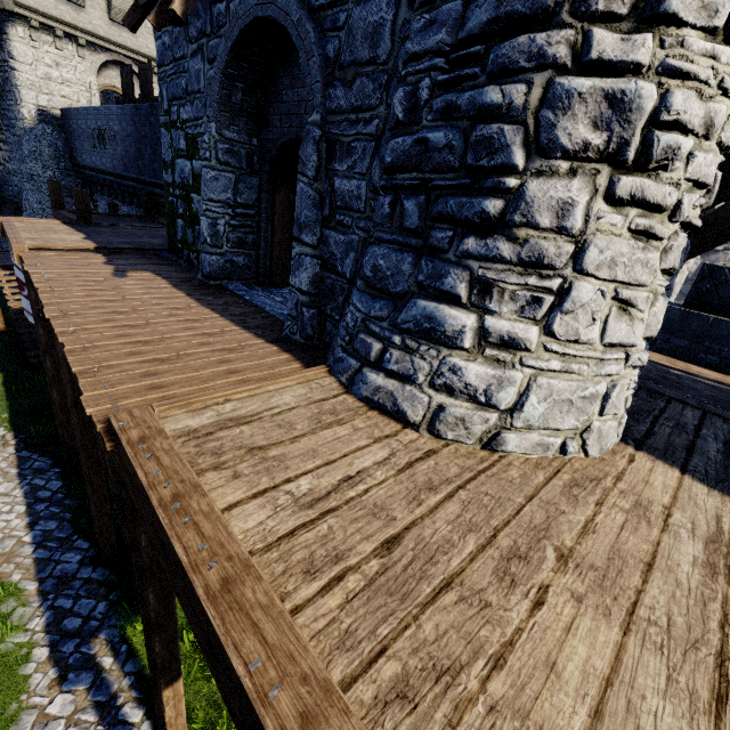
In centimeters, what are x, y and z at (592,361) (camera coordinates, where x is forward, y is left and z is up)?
(328, -204, 4)

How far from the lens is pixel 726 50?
8.06 feet

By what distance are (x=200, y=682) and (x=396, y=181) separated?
331 inches

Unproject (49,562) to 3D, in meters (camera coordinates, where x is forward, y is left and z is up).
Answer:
(7.75, 6.70, -4.20)

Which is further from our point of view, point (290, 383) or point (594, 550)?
point (290, 383)

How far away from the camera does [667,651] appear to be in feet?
6.57

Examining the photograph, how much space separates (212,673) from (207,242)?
719 cm

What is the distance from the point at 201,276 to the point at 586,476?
7.61 metres

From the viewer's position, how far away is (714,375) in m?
7.29

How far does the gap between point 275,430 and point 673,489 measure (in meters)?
3.72

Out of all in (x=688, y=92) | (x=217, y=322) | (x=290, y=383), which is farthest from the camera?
(x=217, y=322)

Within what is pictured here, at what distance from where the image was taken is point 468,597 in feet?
6.92

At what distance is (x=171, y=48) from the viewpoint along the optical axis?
7398 mm

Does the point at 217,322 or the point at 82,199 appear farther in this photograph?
the point at 82,199

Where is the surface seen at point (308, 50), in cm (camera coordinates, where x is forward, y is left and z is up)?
(450, 70, 387)

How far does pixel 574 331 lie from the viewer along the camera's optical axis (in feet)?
10.3

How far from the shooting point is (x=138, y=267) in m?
8.10

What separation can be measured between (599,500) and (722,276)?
7542 mm

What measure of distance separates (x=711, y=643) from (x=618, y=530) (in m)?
0.78

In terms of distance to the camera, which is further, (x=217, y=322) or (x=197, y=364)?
(x=217, y=322)

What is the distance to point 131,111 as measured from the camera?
46.3 ft

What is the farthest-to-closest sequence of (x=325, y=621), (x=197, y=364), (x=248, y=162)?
(x=248, y=162) > (x=197, y=364) > (x=325, y=621)

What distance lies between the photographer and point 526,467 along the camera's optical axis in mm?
3350
